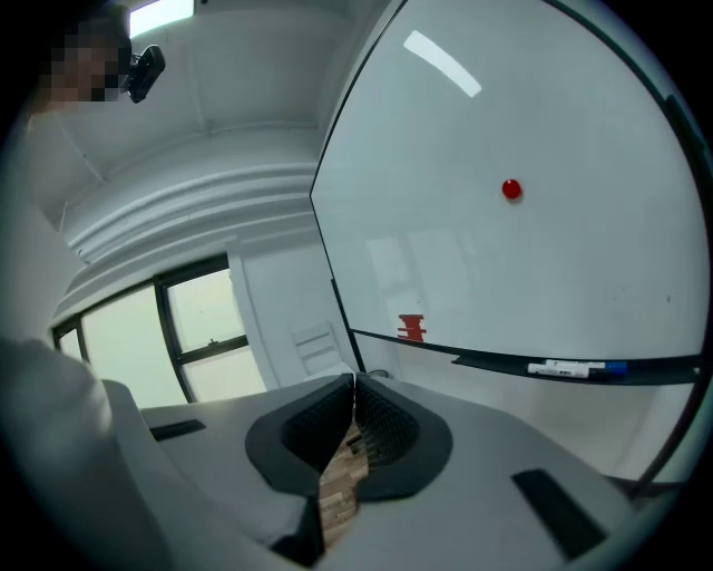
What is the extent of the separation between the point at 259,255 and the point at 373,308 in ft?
4.01

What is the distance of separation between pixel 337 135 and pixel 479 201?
0.67 m

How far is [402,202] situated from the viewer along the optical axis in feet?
1.36

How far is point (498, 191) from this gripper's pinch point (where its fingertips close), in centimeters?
35.4

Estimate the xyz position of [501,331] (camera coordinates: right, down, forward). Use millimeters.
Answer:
(293, 84, 270)

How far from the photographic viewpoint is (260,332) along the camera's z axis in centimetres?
130.4

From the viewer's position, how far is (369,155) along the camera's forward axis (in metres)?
0.46

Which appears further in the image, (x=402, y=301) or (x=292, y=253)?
(x=292, y=253)

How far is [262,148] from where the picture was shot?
4.393 ft

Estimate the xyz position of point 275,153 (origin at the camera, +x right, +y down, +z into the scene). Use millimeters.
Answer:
(-843, -1440, 1394)

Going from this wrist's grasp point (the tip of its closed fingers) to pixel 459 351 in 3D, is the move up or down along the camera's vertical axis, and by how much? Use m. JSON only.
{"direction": "down", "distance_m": 0.104}

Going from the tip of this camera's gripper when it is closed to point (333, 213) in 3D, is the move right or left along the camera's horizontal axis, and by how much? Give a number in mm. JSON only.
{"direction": "left", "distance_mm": 102}

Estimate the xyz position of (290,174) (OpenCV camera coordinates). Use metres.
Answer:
(-0.490, -0.864, 1.075)

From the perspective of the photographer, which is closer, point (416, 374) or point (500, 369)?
point (500, 369)

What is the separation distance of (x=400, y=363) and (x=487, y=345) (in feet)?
3.36

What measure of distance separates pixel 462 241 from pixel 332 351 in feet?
4.77

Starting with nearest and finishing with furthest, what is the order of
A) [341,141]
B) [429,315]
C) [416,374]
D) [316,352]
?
[429,315] < [341,141] < [416,374] < [316,352]

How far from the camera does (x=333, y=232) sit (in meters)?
0.85

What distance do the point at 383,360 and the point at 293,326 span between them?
86.4 centimetres

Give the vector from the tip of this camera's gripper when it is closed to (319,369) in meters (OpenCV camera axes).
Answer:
(-0.327, 0.683, 1.339)

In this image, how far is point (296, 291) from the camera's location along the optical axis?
57.89 inches

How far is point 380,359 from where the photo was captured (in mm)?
1497

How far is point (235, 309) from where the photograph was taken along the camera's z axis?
4.839ft

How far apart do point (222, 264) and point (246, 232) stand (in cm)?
45.7

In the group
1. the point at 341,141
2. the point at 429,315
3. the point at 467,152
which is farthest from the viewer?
the point at 341,141

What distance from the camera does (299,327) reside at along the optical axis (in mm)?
1436
